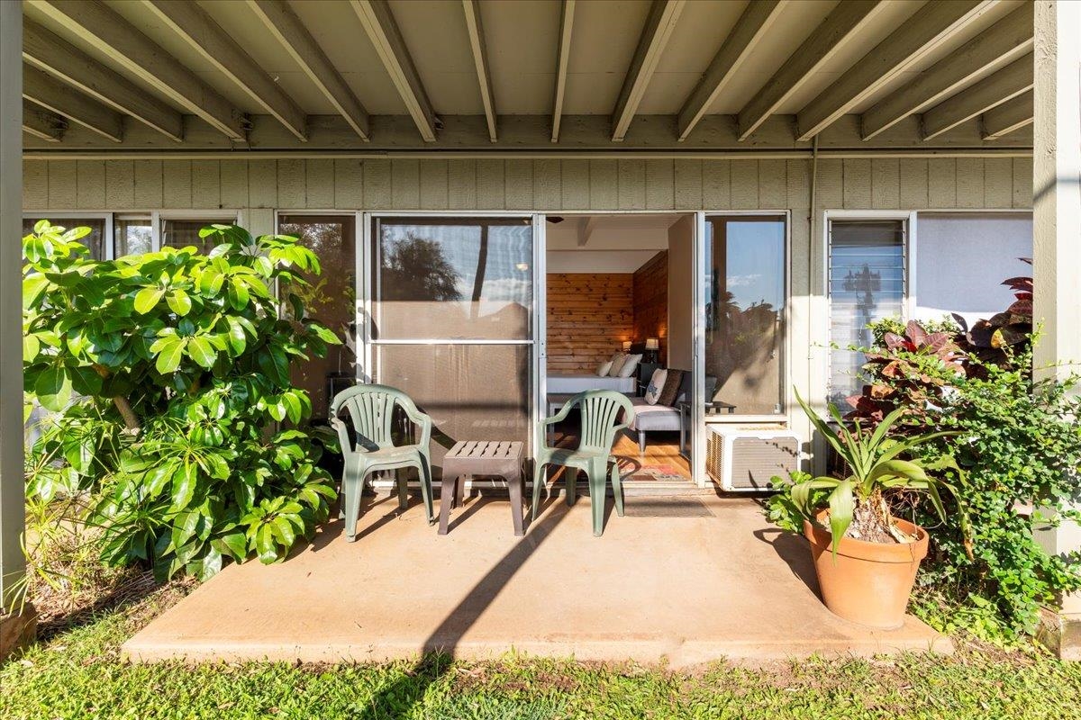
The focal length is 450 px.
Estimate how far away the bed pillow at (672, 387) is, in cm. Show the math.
Edges: (677, 369), (664, 406)
Real size ≈ 40.1 cm
Size in pixels = √((677 - 664)² + (406 - 369)²) = 39 px
Distance from the camera = focal length × real size / size in pixels = 450 × 40.1 / 39 = 462.7 cm
